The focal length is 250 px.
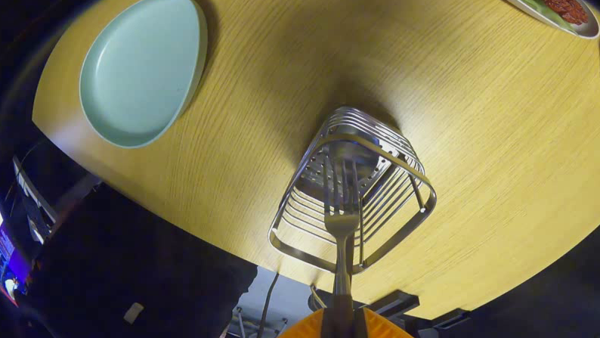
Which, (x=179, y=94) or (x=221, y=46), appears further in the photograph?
(x=179, y=94)

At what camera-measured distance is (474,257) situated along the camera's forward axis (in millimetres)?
245

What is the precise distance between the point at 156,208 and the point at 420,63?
1.217 feet

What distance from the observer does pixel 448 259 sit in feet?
0.837

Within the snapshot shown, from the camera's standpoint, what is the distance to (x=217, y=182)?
0.270 meters

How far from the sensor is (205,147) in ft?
0.823

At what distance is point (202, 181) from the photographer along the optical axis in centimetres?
27.3

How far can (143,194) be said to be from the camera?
1.014 feet

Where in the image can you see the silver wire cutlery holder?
(351,187)

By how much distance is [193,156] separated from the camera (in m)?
0.259

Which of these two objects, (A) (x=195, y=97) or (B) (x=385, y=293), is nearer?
(A) (x=195, y=97)

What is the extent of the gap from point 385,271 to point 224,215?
22.7 cm

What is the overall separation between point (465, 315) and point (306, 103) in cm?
47.8

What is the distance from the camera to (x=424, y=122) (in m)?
0.192

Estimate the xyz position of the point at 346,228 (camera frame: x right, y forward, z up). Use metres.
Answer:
(0.029, 0.148, -0.042)

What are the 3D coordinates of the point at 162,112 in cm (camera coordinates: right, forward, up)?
(-14.9, 23.2, 7.6)

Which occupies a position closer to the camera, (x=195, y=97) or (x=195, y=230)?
(x=195, y=97)

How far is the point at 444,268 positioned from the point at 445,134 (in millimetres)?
214
